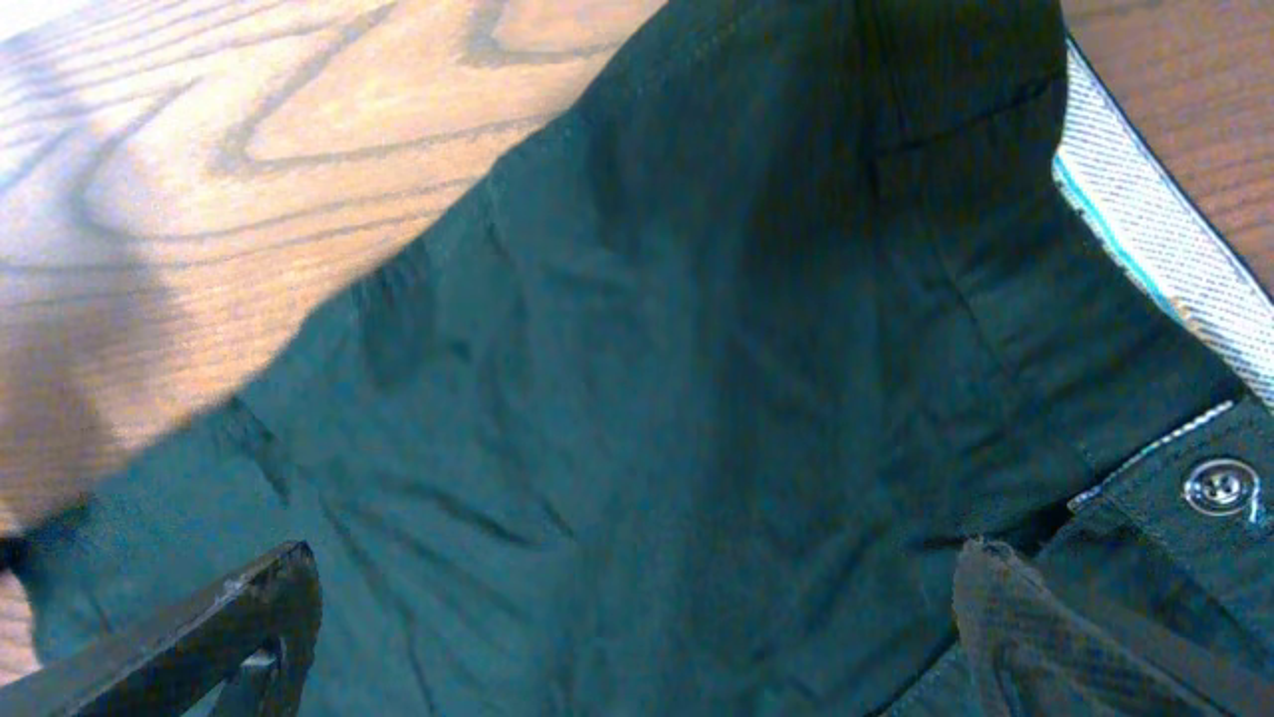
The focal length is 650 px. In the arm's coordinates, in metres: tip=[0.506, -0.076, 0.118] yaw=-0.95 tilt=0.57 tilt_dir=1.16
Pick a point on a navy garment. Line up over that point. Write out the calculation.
Navy garment: pixel (763, 355)
Where the gripper would land: (751, 483)
Offset right in the image ≈ 0.004 m
Offset up in the image ≈ 0.042 m
Image right, in the arm's axes = (cos(yaw), sin(yaw)) = (cos(-0.95), sin(-0.95)) = (0.582, -0.813)
Image up, in the arm's axes = (-sin(yaw), cos(yaw)) = (0.813, 0.582)
Move = offset right × image right + offset up × image up = 0.004 × (0.582, -0.813) + 0.042 × (0.813, 0.582) = (0.036, 0.021) m
Goal = tip + move = (0.506, -0.076) + (0.036, 0.021) = (0.542, -0.055) m
Length of the move = √(0.036² + 0.021²) = 0.042 m
Lined up already (within 0.02 m)? 0.042 ≥ 0.02, so no
